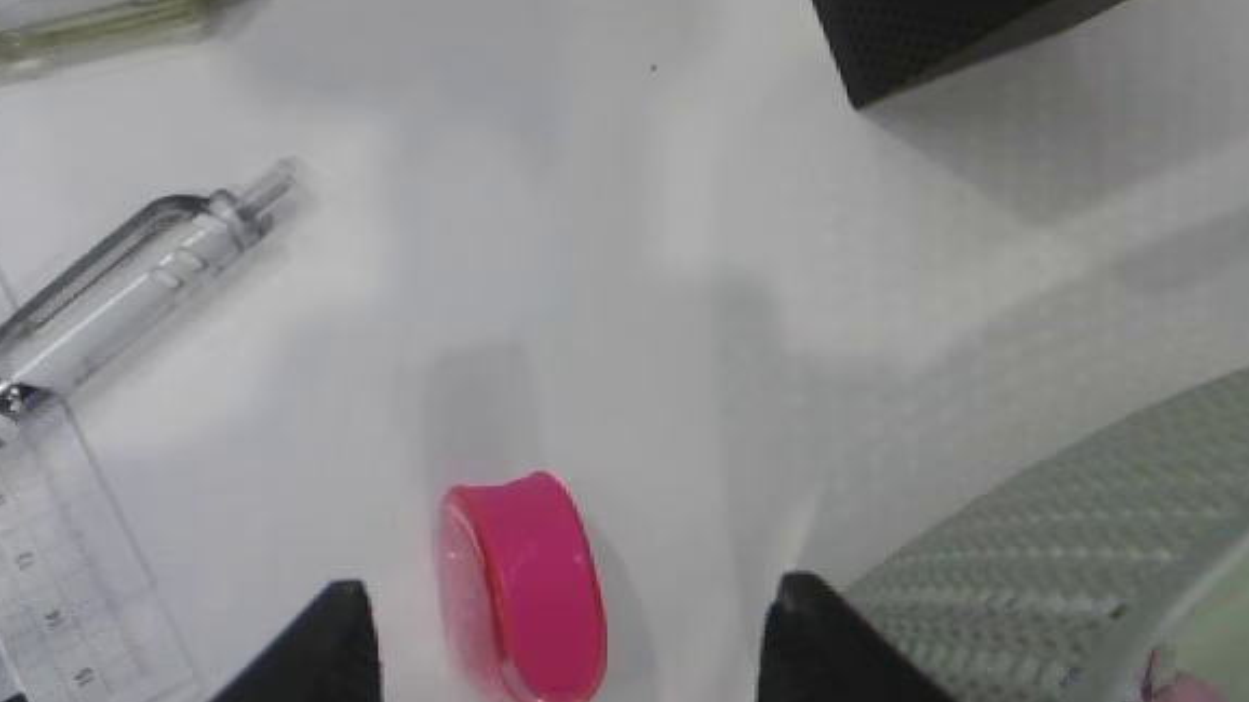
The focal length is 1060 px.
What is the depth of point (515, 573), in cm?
16.6
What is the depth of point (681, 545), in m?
0.213
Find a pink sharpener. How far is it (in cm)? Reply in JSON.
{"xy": [517, 571], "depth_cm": 16.6}
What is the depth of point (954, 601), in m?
0.171
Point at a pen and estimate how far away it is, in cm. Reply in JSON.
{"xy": [163, 258], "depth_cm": 17.6}
